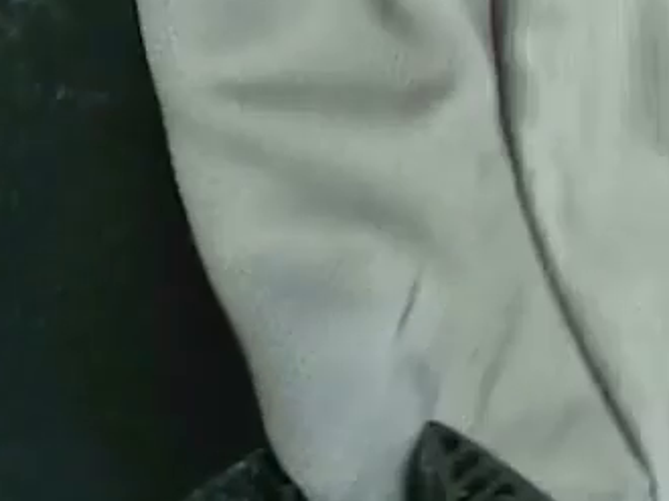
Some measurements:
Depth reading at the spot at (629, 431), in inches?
6.9 inches
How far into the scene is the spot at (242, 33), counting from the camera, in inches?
6.1 inches
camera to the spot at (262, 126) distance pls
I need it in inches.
6.1 inches
